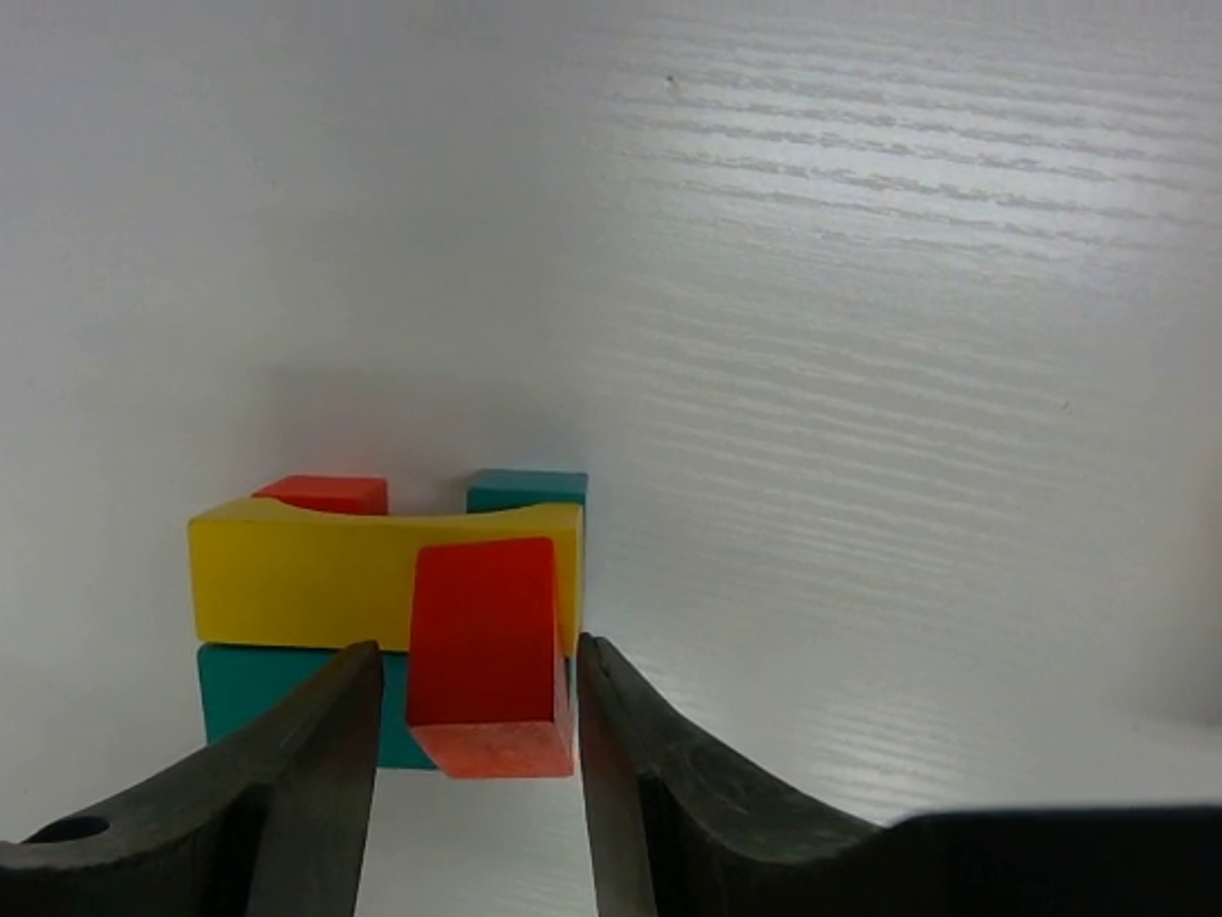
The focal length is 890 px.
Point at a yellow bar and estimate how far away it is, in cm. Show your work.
Pixel: (283, 577)
Edges: (383, 648), (386, 516)
Size in the image = √((386 - 383)² + (648 - 516)²) = 132 px
Real size ≈ 2.6 cm
Distance = focal length × real size / size in the image = 890 × 2.6 / 132 = 17.5 cm
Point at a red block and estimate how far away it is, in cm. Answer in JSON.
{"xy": [487, 705], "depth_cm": 14.9}
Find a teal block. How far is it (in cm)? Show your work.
Pixel: (496, 492)
Edges: (469, 491), (586, 491)
Size in the image = 586 - 469 = 117 px
Real size ≈ 2.5 cm
Distance = focal length × real size / size in the image = 890 × 2.5 / 117 = 19.0 cm
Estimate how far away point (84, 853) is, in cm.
6.4
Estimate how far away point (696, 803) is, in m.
0.079
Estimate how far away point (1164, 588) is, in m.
0.203
